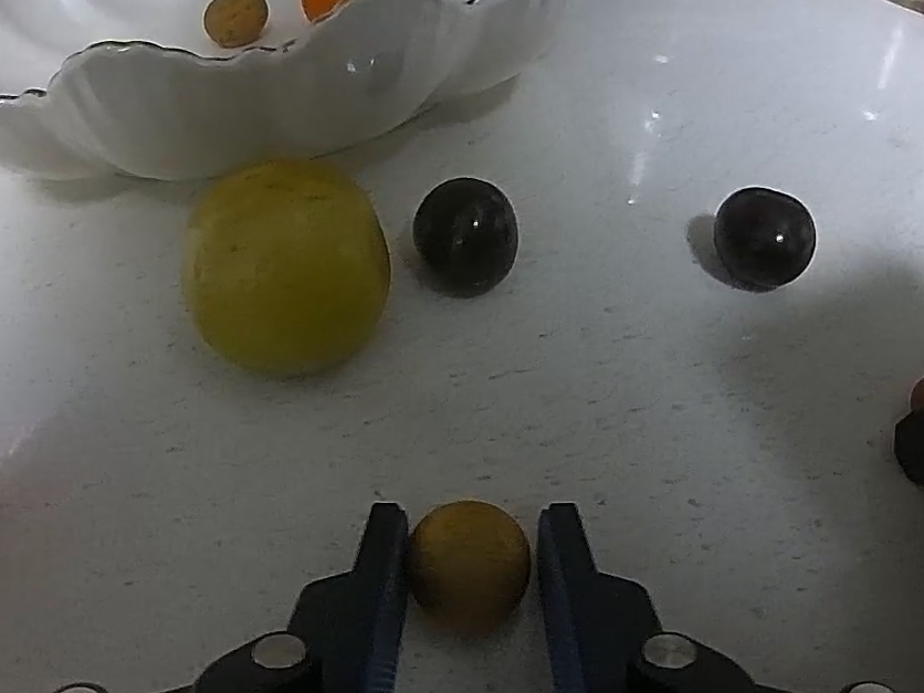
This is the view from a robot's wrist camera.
> Does a 9 cm opening suffice to grasp the big yellow-green fruit near (289,265) across its width? Return a boolean.
True
> How far into the scene is the small brown fruit near (237,18), counting from the camera? Roughly is fine. Reply in plain English.
The camera is 24 cm from the small brown fruit near (237,18).
> For the scalloped white bowl and the small yellow-brown fruit near (469,570), whose distance to the camera is larger? Reply in plain English.
The scalloped white bowl is deeper.
